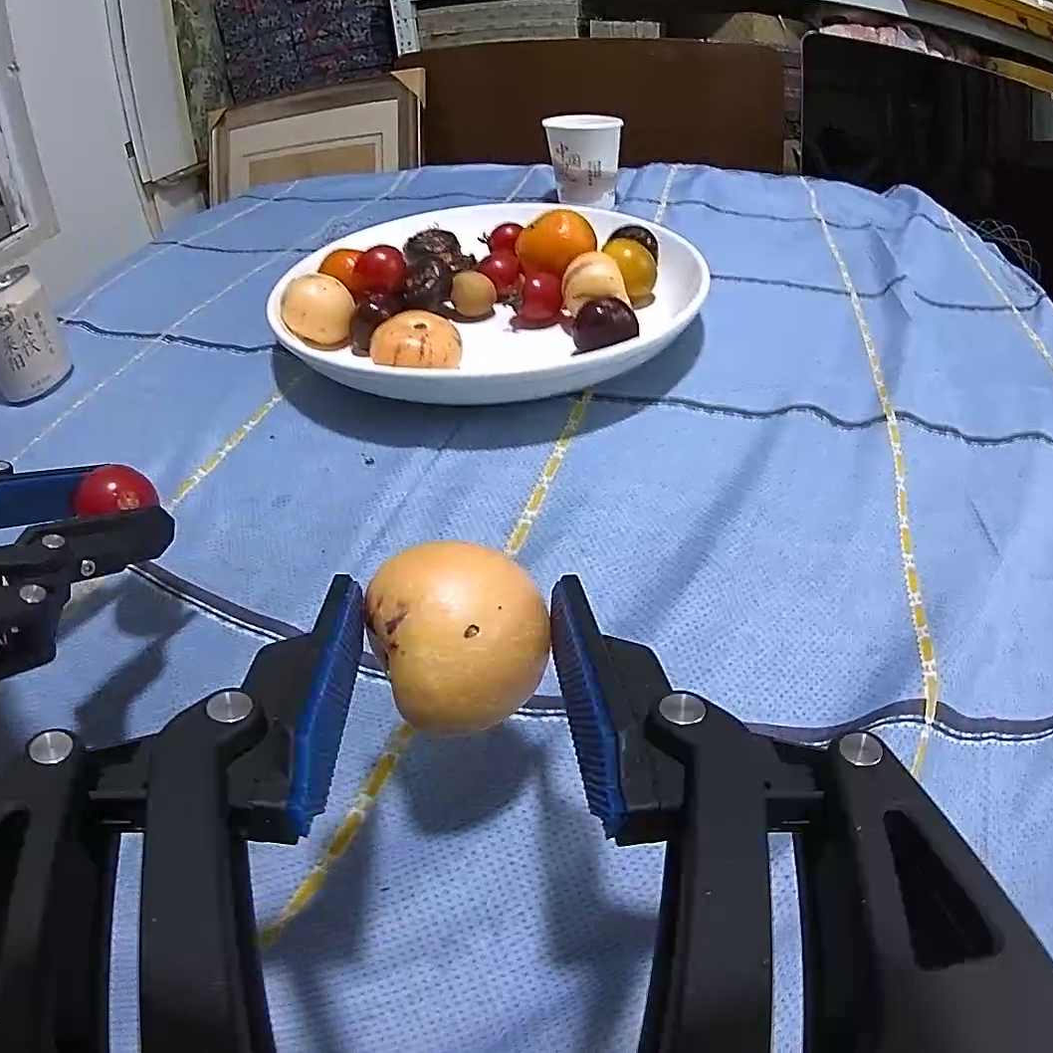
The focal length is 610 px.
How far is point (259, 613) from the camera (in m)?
0.210
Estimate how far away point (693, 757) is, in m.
0.066
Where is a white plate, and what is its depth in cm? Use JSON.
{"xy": [534, 376], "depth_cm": 25.0}
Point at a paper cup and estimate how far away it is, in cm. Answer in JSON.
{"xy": [584, 142], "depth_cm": 48.6}
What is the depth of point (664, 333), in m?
0.264
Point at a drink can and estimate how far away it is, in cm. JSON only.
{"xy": [9, 309], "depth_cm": 33.8}
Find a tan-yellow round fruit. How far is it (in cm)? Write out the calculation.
Location: (457, 623)
Edge pixels: (384, 664), (542, 599)
Apparent size = sqrt((542 - 384)**2 + (664 - 599)**2) = 171 px
Actual size ~ 3.5 cm
Distance from the camera = focal length * actual size / apparent size = 610 * 3.5 / 171 = 12.5 cm
